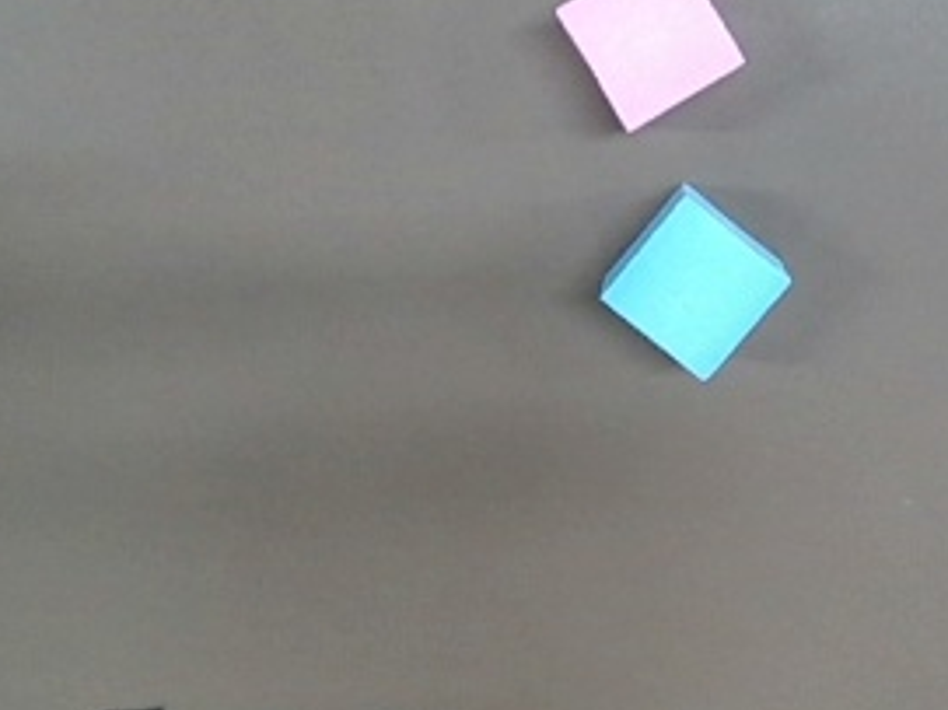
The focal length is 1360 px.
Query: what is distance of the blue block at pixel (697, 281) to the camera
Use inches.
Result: The blue block at pixel (697, 281) sits about 23.3in away.
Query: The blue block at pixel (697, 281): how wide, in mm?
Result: Best guess: 63mm.
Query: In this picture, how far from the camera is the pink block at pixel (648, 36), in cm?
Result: The pink block at pixel (648, 36) sits about 57.8cm away.
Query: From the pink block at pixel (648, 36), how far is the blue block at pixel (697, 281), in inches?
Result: Around 4.3in, point to point.
